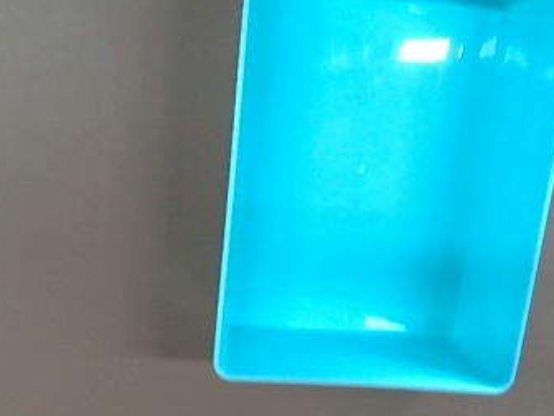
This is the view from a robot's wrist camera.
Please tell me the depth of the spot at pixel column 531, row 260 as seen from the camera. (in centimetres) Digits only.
49.6
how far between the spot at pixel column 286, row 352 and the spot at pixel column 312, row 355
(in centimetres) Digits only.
2.2
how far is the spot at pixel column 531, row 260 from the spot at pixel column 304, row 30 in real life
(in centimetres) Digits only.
25.8
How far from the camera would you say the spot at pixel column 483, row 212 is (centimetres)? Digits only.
57.3
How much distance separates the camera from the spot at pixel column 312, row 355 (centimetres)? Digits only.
53.3
